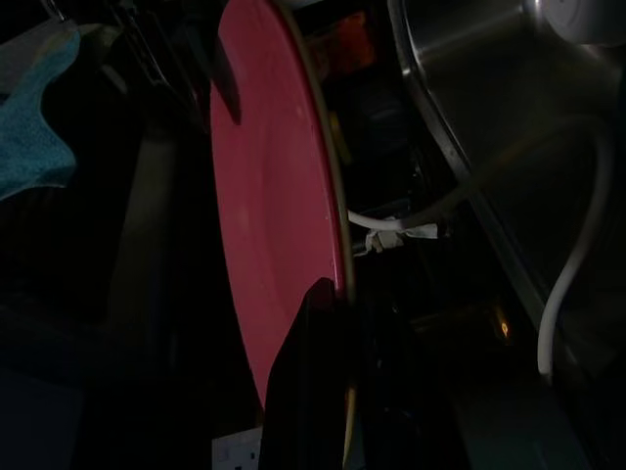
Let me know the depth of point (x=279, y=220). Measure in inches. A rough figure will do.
Estimated at 7 inches.
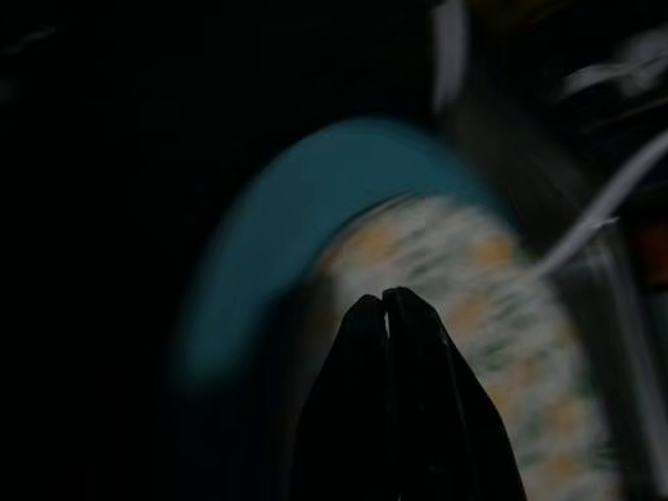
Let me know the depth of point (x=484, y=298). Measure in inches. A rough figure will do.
Estimated at 8 inches.
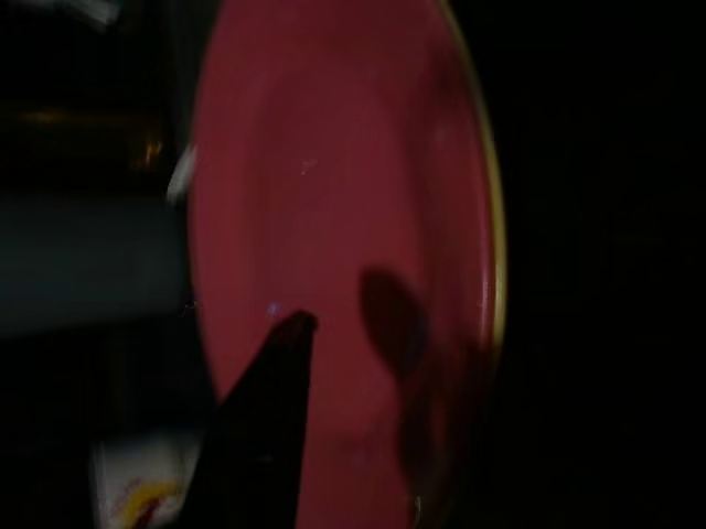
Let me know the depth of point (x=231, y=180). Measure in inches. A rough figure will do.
Estimated at 9 inches.
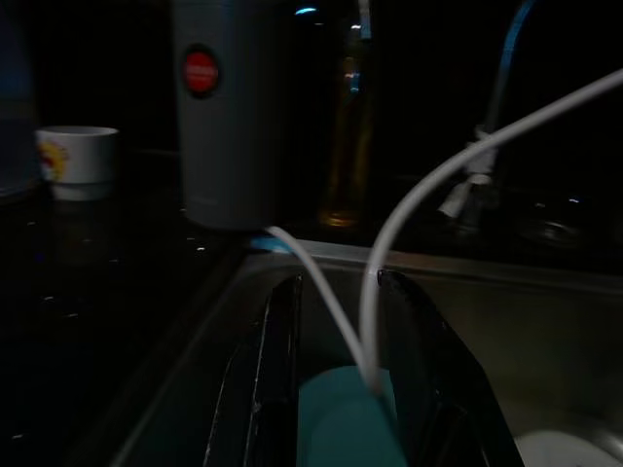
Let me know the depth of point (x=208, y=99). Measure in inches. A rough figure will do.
Estimated at 15 inches.
